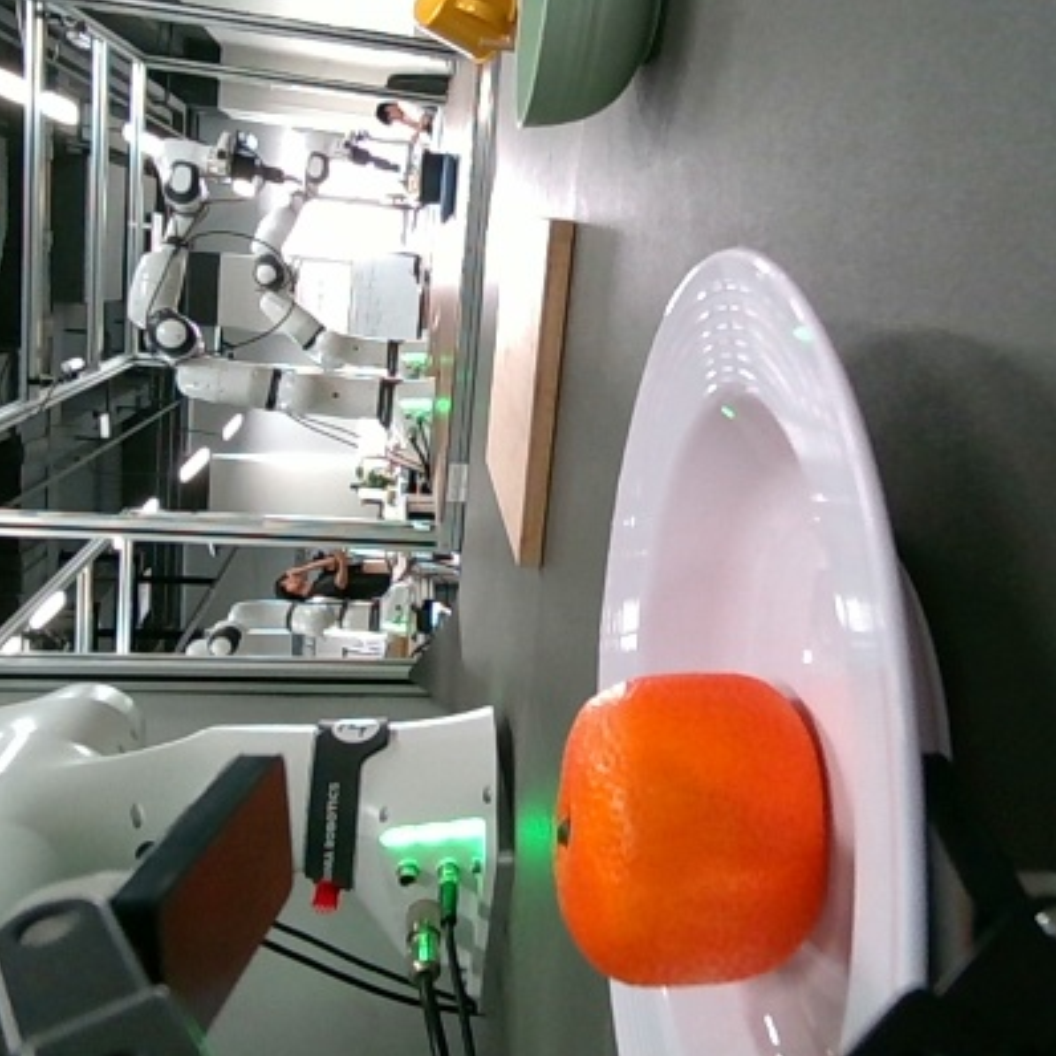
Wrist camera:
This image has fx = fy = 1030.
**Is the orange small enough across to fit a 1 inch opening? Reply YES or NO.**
NO

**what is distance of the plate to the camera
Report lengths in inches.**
around 10 inches

